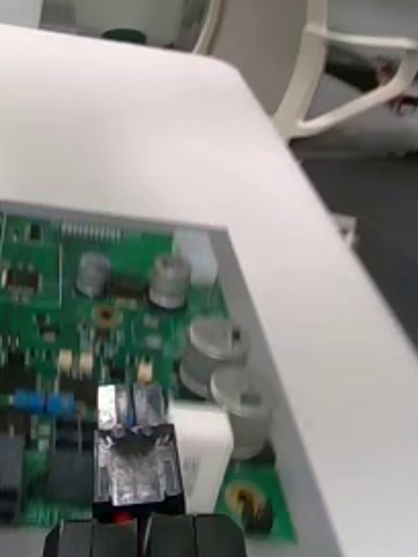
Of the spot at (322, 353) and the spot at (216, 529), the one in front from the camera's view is the spot at (216, 529).
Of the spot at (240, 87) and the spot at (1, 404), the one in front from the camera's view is the spot at (1, 404).
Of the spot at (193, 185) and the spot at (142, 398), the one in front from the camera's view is the spot at (142, 398).
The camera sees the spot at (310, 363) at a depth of 54.0 centimeters.
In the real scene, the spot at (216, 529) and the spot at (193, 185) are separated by 64.8 centimeters, point to point.
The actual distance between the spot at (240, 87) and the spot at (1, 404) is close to 88.8 centimeters.
